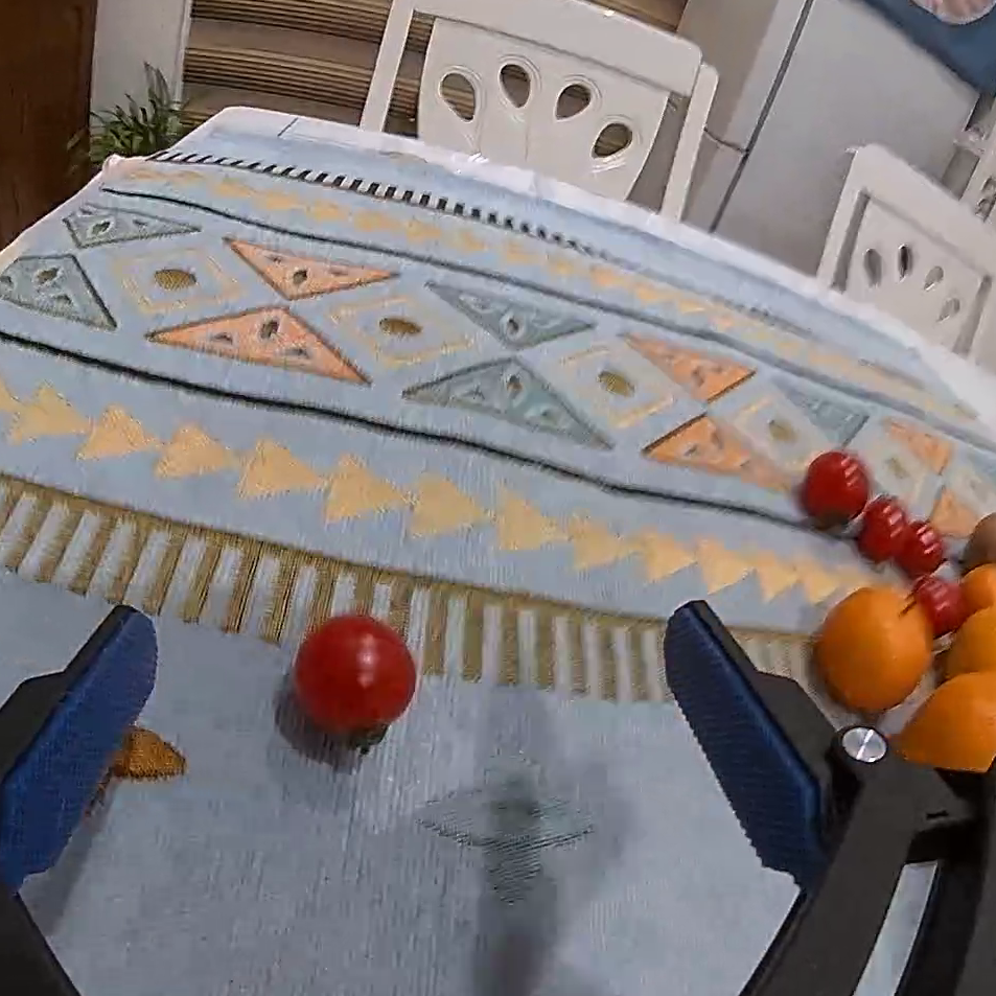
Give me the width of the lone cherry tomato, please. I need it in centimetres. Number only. 2.7
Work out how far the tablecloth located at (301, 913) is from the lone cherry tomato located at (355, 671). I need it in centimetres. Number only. 5.7
